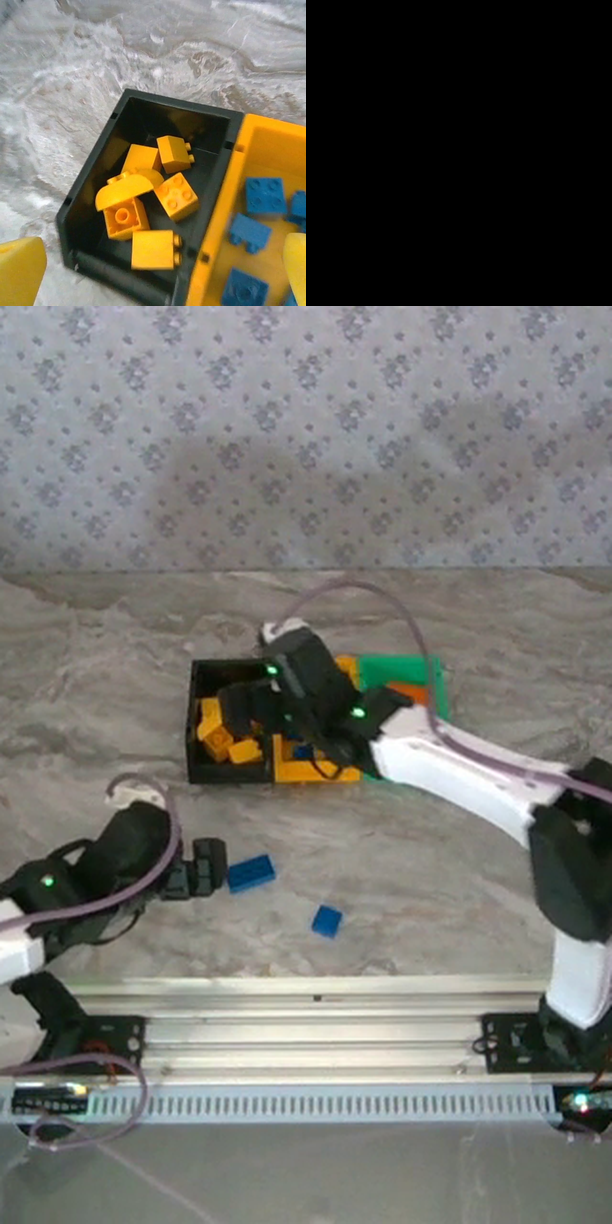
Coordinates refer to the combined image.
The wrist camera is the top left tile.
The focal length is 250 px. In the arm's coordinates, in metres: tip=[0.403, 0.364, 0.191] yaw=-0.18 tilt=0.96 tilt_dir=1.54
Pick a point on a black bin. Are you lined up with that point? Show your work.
Black bin: at (85, 211)
Going straight down, the gripper lands at: (192, 265)
Gap right in the picture: about -0.098 m
Gap up in the picture: about 0.050 m
Picture right, in the arm's axes = (cos(yaw), sin(yaw)) = (cos(-0.18), sin(-0.18)) = (0.984, -0.179)
Picture up, in the arm's axes = (-sin(yaw), cos(yaw)) = (0.179, 0.984)
Move = gap right * picture right + gap up * picture up = -0.098 * (0.984, -0.179) + 0.050 * (0.179, 0.984) = (-0.087, 0.067) m
Goal = tip + move = (0.403, 0.364) + (-0.087, 0.067) = (0.316, 0.431) m
Length of the move = sqrt((-0.087)^2 + 0.067^2) = 0.110 m
Lined up (within 0.02 m)? 0.110 >= 0.02, so no
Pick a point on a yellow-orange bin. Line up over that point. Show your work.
Yellow-orange bin: at (263, 146)
Going straight down, the gripper lands at: (192, 265)
Gap right in the picture: about 0.069 m
Gap up in the picture: about 0.098 m
Picture right, in the arm's axes = (cos(yaw), sin(yaw)) = (cos(-0.18), sin(-0.18)) = (0.984, -0.179)
Picture up, in the arm's axes = (-sin(yaw), cos(yaw)) = (0.179, 0.984)
Move = gap right * picture right + gap up * picture up = 0.069 * (0.984, -0.179) + 0.098 * (0.179, 0.984) = (0.085, 0.084) m
Goal = tip + move = (0.403, 0.364) + (0.085, 0.084) = (0.488, 0.448) m
Length of the move = sqrt(0.085^2 + 0.084^2) = 0.120 m
Already lined up (within 0.02 m)? 0.120 >= 0.02, so no
